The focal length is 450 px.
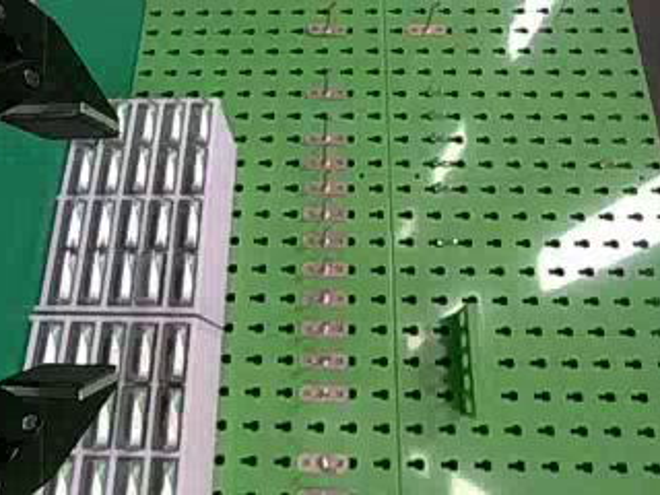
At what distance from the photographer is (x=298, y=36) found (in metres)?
0.898

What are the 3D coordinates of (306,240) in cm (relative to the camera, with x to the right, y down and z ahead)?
(-4.2, -1.2, 76.9)

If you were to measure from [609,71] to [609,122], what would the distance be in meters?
0.118

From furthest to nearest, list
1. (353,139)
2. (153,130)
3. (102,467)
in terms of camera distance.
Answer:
(353,139), (153,130), (102,467)

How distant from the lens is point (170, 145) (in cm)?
64.6

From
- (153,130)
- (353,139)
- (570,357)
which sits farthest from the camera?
(353,139)

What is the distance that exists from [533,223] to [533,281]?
0.103 m

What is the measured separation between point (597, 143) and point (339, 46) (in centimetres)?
52.3

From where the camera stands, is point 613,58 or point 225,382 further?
point 613,58

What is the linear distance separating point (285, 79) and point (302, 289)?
1.378 ft

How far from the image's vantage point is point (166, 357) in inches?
21.76

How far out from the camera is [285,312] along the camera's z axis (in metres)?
0.731

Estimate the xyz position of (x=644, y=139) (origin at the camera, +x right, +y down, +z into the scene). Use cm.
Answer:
(57.6, -19.9, 83.3)

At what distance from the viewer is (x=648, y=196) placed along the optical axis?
2.616 feet

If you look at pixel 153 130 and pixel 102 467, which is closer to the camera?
pixel 102 467

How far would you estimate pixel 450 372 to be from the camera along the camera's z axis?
703 mm

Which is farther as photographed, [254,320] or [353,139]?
[353,139]

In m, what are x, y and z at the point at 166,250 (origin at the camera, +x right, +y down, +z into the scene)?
(-0.223, 0.004, 0.597)

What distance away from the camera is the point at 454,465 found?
675 millimetres

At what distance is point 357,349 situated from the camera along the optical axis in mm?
714

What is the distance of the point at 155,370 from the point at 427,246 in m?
0.470

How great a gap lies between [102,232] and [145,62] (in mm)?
446

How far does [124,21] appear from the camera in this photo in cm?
82.8
